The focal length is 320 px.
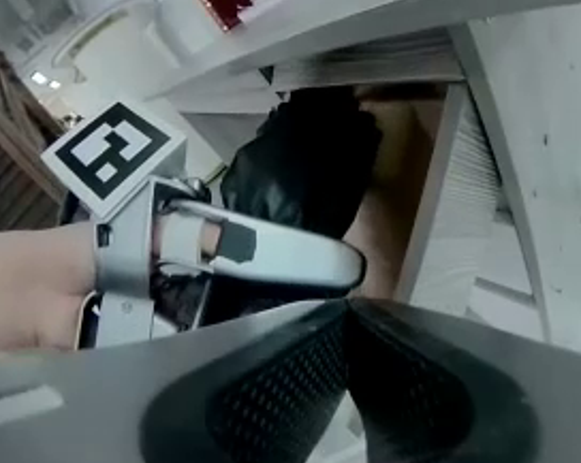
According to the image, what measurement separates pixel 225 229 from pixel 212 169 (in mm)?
1254

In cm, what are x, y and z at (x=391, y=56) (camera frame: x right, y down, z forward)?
(5.6, -9.8, 15.6)

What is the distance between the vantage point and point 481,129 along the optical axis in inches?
6.00

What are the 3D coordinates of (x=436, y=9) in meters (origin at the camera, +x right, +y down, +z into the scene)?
(0.038, -0.059, 0.067)

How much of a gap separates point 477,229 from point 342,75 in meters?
0.136

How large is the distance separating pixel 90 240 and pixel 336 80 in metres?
0.181

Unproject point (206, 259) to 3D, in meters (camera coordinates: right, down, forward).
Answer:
(-0.041, 0.014, 0.163)

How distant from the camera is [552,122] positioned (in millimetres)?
175

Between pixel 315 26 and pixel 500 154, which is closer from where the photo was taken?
pixel 315 26

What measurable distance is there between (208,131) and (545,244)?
2.710 feet

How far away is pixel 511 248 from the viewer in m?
0.231

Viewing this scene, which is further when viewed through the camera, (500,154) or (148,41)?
(148,41)

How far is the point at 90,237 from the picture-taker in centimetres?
16.3

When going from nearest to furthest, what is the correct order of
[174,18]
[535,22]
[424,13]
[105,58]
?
[424,13] → [535,22] → [105,58] → [174,18]

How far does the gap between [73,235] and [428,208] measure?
18.5 centimetres

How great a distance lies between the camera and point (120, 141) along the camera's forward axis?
0.176 metres

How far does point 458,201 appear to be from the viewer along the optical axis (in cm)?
15.9

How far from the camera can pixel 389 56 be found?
157 mm

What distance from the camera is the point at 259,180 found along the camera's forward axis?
0.724ft

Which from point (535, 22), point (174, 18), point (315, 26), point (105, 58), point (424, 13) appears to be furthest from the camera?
point (174, 18)

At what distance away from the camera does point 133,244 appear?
0.161 meters

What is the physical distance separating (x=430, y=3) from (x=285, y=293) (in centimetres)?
14.2

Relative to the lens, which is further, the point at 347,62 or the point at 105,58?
the point at 105,58
